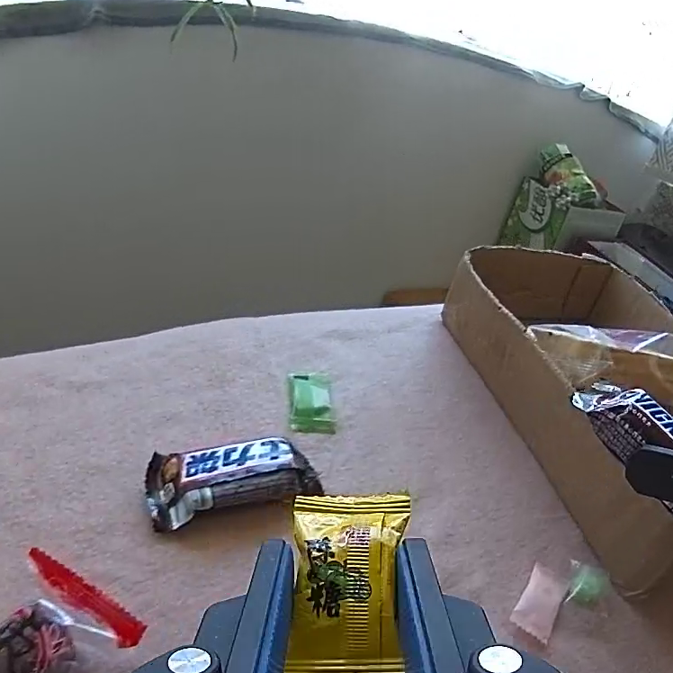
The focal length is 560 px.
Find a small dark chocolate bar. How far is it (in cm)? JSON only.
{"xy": [228, 480], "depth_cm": 24.3}
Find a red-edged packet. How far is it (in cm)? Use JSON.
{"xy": [25, 649], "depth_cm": 15.3}
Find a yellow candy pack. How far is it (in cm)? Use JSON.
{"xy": [347, 590], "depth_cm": 11.3}
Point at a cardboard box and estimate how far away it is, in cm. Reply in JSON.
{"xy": [498, 338], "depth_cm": 33.7}
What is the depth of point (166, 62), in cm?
51.5
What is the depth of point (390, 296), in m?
0.946
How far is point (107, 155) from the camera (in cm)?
55.9
